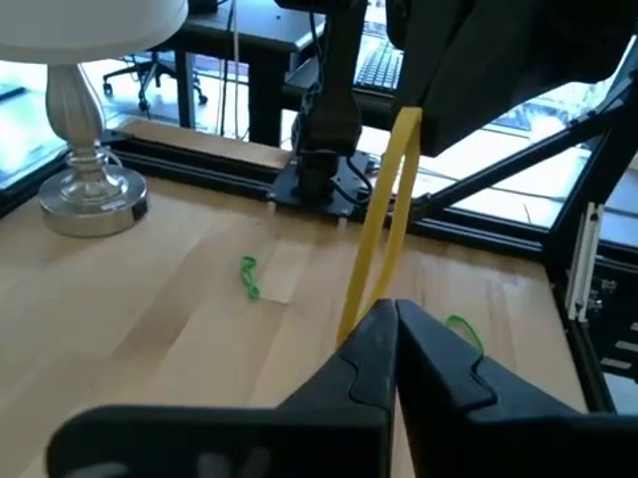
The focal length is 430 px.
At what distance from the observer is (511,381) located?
6.3 cm

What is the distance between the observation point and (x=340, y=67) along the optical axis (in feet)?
1.70

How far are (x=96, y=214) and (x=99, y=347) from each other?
0.623ft

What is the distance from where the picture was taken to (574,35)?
11.6cm

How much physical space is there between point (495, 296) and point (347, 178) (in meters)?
0.28

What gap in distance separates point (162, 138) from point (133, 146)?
2.38 inches

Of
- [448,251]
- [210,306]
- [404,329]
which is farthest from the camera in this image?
[448,251]

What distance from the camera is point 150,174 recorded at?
0.68 m

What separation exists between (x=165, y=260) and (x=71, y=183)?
0.16 m

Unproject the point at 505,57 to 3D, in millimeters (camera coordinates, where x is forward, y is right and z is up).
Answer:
(93, 42, 40)

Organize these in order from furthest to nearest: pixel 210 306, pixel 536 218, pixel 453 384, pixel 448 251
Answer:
1. pixel 536 218
2. pixel 448 251
3. pixel 210 306
4. pixel 453 384

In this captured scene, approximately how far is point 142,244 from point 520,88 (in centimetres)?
52.5

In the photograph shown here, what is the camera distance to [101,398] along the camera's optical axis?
1.256 ft

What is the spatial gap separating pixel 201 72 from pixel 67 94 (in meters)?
2.71

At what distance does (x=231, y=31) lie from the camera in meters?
0.84

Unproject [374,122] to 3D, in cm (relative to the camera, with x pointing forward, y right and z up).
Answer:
(88.2, 11.4, 23.9)

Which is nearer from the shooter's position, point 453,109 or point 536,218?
point 453,109

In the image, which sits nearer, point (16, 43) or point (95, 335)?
point (16, 43)

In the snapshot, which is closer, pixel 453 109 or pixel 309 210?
pixel 453 109

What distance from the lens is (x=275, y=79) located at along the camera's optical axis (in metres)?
0.89

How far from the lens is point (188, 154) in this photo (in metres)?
0.71

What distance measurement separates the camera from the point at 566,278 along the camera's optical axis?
58.0 centimetres

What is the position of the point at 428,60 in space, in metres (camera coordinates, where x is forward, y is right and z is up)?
(0.097, 0.025, 0.041)
